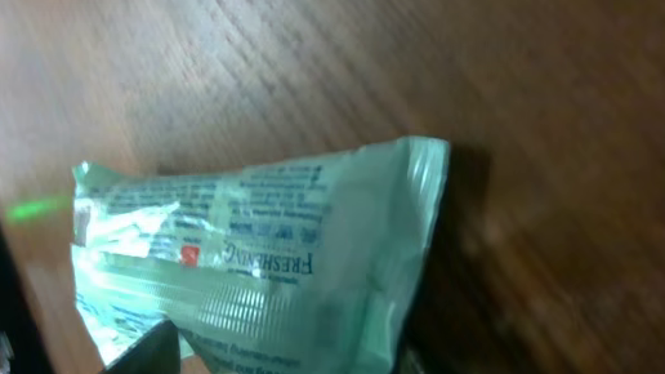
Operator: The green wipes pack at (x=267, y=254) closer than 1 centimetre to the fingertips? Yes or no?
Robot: No
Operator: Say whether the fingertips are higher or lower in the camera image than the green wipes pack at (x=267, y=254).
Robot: Lower
